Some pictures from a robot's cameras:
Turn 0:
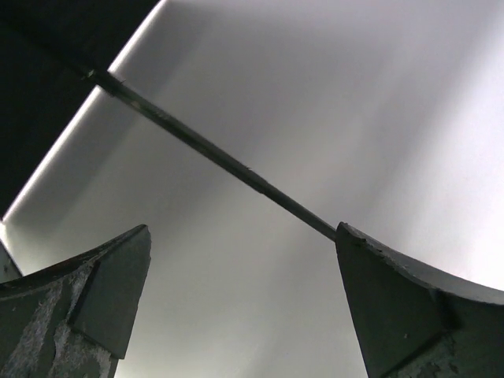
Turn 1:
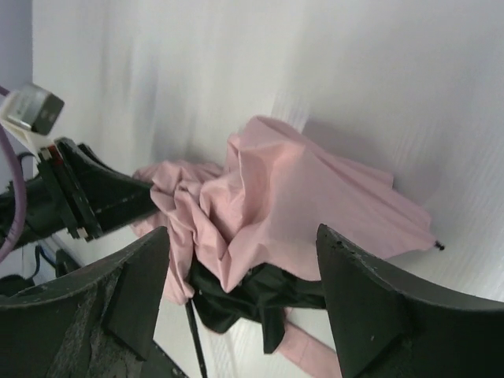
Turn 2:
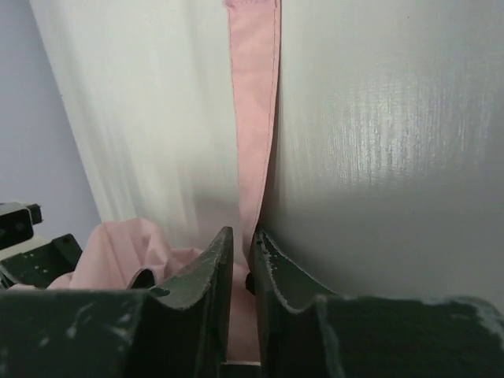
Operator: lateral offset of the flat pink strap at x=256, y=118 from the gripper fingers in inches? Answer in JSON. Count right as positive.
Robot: {"right_in": 0.2}
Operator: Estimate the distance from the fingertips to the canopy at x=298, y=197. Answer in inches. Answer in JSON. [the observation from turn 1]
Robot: {"answer_in": 2.4}
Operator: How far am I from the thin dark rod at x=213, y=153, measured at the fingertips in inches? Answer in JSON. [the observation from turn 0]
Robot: {"answer_in": 9.3}
